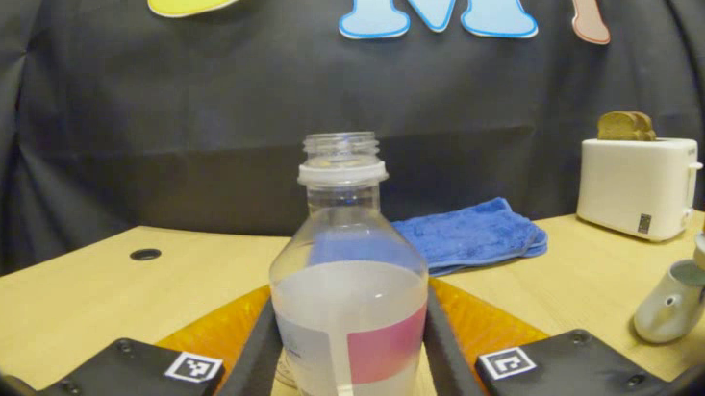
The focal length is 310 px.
Which has the larger depth value, the point at (593, 71) or the point at (403, 327)? Of the point at (593, 71) and the point at (403, 327), the more distant from the viewpoint is the point at (593, 71).
Who's farther from the camera here, the point at (366, 118) or the point at (381, 366)? Between the point at (381, 366) and the point at (366, 118), the one that lies farther from the camera is the point at (366, 118).
Which is the far one, the point at (334, 29) or the point at (187, 231)? Given the point at (334, 29) and the point at (187, 231), the farther one from the lens is the point at (187, 231).
What's the 3D distance the point at (187, 231) to the point at (381, 366) (cm)? The point at (187, 231) and the point at (381, 366) are 61.3 centimeters apart.
What's the range from the camera to the point at (579, 68) (cm)? From the viewpoint of this photo, the point at (579, 68) is 44.3 centimeters away.
